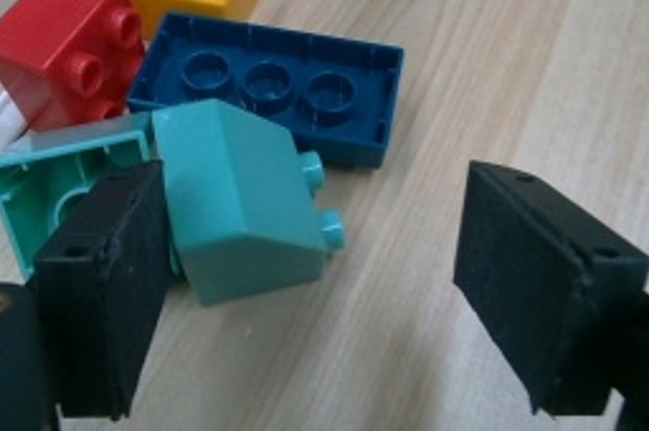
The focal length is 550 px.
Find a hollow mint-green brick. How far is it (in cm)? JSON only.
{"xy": [49, 178], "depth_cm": 10.8}
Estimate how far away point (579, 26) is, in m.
0.162
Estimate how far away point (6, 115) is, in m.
0.145
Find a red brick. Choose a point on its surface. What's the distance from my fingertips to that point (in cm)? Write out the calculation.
Where the fingertips would meet: at (305, 199), depth ≈ 10.8 cm
Red brick: at (67, 44), depth ≈ 12.1 cm
Forward = object depth − fingertip depth = 12.1 − 10.8 = 1.3 cm
Right of the fingertips ≈ -5.2 cm
Down from the fingertips ≈ -3.5 cm
Distance = √(forward² + right² + down²) = √(1.3² + (-5.2)² + (-3.5)²) = 6.4 cm
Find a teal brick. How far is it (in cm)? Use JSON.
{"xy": [244, 206], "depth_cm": 10.3}
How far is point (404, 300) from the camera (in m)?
0.125
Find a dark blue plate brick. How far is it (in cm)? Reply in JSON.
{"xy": [277, 82], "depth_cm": 14.3}
